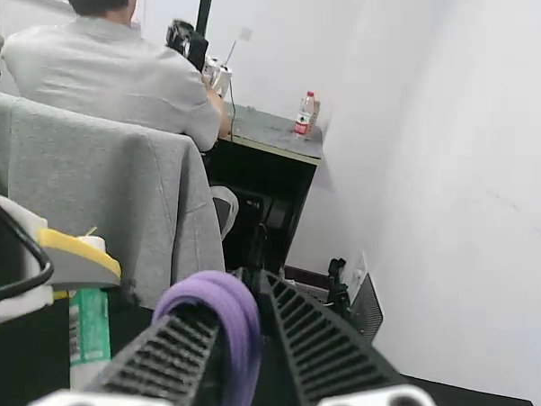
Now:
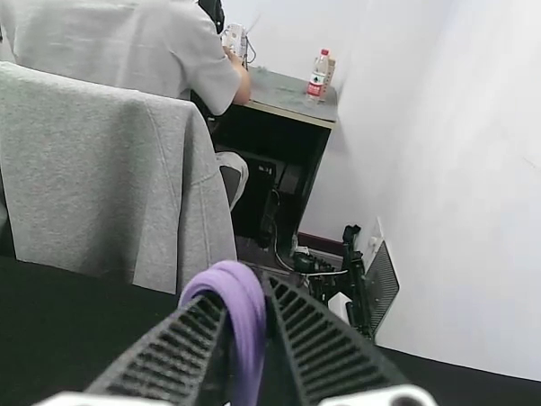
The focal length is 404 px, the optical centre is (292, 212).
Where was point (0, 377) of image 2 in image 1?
[6, 385]
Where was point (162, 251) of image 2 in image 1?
[156, 275]
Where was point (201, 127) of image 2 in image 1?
[197, 159]
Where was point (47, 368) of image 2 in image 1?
[50, 378]
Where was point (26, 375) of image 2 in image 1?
[31, 384]
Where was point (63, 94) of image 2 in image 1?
[72, 127]
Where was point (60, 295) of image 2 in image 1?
[62, 312]
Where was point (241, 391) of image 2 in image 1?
on the gripper
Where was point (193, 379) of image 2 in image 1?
on the gripper
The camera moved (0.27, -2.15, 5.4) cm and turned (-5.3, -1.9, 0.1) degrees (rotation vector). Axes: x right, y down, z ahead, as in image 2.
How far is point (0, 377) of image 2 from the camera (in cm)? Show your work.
In image 1: (6, 385)
Lens distortion: small
Corrected for the turn = (6, 385) rotated by (5.3, 1.9, -0.1) degrees = (35, 340)
Parallax in y = 340 - 377 = -37 px
Pixels from centre = 340 - 212 = 128 px
Depth = (focal length · move down - pixels from centre · move ahead) / parallax = (404 · (-2.15) - 128 · 5.4) / (-37) = (-868.6 - 691.2) / (-37) = -1559.8 / (-37) = 42.2 cm
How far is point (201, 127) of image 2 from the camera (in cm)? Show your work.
In image 1: (197, 159)
Lens distortion: small
Corrected for the turn = (197, 159) rotated by (5.3, 1.9, -0.1) degrees = (209, 121)
Parallax in x = 209 - 201 = 8 px, too small to triangulate
Estimated depth ≈ 66.5 cm
